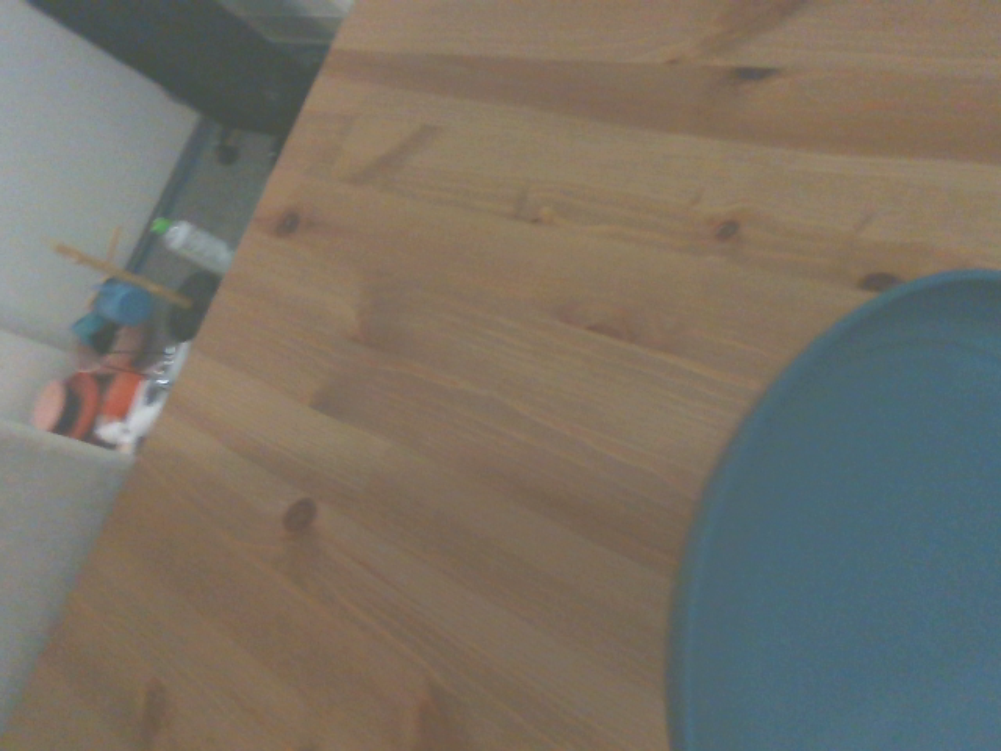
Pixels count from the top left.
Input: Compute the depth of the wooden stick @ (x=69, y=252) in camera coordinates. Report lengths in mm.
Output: 1915mm
